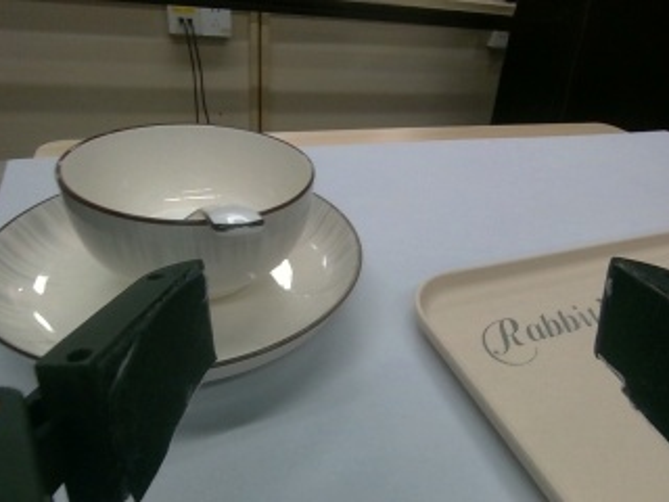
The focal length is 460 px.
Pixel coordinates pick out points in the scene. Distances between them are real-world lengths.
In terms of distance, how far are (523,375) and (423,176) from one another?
0.23 meters

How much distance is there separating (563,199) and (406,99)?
4.451 feet

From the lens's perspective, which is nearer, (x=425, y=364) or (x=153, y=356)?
(x=153, y=356)

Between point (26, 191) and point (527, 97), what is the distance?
1.45 metres

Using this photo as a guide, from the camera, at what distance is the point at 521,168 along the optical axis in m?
0.46

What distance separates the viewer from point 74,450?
0.06 metres

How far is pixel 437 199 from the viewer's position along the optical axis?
1.237ft

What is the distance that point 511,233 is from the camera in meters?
0.34

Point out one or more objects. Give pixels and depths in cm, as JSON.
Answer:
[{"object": "spoon", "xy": [231, 218], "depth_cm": 15.4}, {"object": "bowl", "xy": [182, 197], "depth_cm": 26.4}]

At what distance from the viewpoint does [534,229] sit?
13.72 inches

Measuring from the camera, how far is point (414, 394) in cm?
20.6

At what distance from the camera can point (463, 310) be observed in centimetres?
25.5

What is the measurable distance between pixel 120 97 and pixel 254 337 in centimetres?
129.0

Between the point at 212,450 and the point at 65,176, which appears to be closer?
the point at 212,450

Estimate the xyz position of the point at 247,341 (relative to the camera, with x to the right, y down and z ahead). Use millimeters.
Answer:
(-41, 43, 217)

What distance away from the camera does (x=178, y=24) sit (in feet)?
4.08

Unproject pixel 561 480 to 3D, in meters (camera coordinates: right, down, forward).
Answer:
(0.090, 0.090, 0.173)

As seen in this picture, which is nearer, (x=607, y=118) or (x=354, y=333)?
(x=354, y=333)
